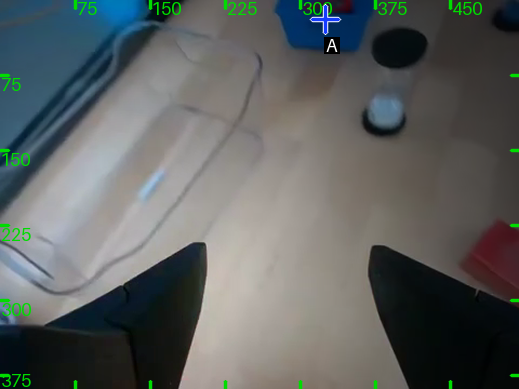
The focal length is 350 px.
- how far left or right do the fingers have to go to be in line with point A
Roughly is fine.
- Right by 74 mm.
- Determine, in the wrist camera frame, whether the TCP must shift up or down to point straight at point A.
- Up.
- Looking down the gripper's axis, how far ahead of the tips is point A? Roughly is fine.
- 364 mm.
